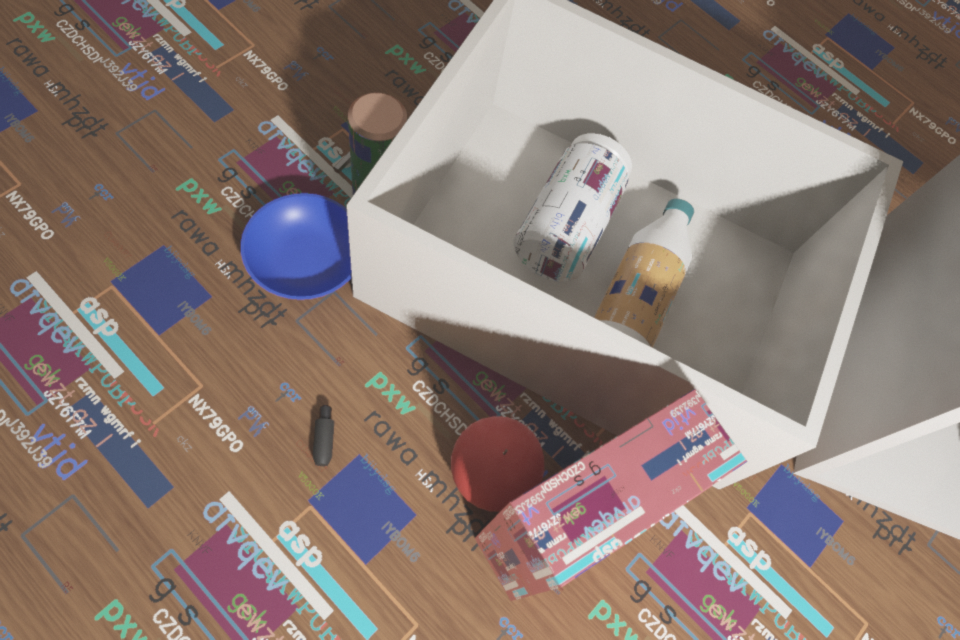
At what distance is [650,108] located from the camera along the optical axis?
0.739m

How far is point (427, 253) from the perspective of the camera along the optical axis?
0.579m

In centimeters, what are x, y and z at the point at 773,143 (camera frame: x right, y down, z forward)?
(28.1, -16.9, 70.4)

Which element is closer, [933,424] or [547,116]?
[933,424]

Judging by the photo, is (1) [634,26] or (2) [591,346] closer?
(2) [591,346]

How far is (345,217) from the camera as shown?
73.8 cm

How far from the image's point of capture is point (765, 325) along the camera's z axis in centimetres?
77.3

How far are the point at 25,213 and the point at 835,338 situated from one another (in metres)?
0.752

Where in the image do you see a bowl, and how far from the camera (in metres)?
(298, 246), 0.740 metres

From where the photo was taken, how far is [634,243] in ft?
2.427

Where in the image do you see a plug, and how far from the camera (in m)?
(323, 437), 0.654 m

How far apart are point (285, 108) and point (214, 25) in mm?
142

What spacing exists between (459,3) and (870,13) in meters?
0.559

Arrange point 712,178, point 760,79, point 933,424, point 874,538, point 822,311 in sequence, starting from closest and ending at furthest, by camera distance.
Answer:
point 933,424
point 822,311
point 874,538
point 712,178
point 760,79

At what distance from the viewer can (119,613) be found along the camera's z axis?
595 mm

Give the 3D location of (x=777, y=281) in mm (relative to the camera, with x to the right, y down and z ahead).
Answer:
(323, -42, 797)

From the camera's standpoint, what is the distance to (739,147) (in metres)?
0.727

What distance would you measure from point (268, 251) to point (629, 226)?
1.253ft

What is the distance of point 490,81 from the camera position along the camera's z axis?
0.778 metres
